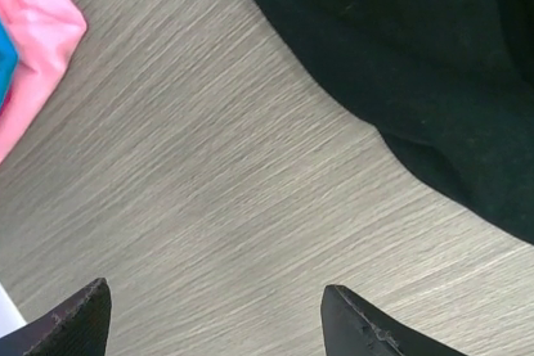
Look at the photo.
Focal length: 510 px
Query: how much distance between gripper fingers and the black cloth at pixel (478, 36)
Roughly is fine. Tell me briefly.
Result: The fingertips are 8 in from the black cloth at pixel (478, 36).
